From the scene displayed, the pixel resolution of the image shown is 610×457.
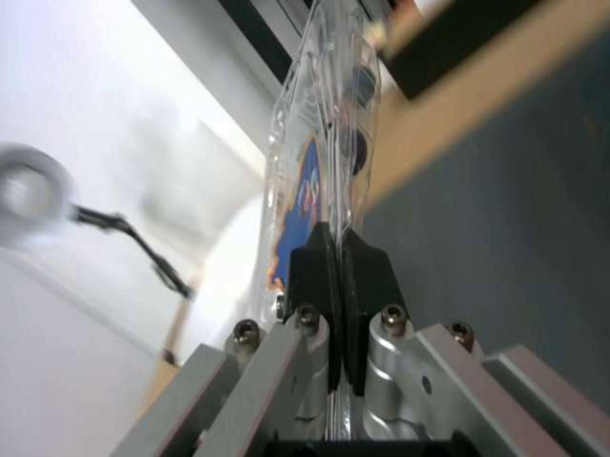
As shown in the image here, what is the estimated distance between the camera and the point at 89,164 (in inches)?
29.73

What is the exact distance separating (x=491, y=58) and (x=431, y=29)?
0.292 ft

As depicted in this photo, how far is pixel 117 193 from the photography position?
0.80 m

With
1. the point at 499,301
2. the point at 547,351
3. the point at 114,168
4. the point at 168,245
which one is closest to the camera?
the point at 547,351

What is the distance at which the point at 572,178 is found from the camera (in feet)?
0.73

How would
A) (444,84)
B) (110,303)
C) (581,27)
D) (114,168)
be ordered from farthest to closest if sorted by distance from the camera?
(110,303)
(114,168)
(444,84)
(581,27)

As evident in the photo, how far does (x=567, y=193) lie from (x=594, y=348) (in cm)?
9.0

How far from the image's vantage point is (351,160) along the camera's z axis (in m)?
0.15

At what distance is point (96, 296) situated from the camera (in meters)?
1.07

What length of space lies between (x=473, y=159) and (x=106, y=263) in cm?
104.7

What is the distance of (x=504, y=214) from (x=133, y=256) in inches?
38.24

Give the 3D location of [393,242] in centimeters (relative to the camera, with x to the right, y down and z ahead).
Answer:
(9.4, 0.7, 33.1)

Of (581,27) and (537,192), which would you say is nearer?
(537,192)

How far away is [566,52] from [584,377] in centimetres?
22.8

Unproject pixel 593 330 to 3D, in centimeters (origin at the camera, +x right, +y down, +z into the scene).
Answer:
(16.6, 4.2, 17.6)

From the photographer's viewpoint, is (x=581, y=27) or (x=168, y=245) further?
(x=168, y=245)

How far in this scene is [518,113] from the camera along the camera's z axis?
287 mm

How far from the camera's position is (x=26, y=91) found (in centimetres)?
66.0

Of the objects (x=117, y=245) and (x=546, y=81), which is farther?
(x=117, y=245)

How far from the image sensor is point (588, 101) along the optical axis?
9.47 inches

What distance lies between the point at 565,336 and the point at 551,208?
0.08 metres

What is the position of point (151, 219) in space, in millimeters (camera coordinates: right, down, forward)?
(-423, -28, 837)

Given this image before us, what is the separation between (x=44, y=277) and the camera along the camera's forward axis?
101.1 cm
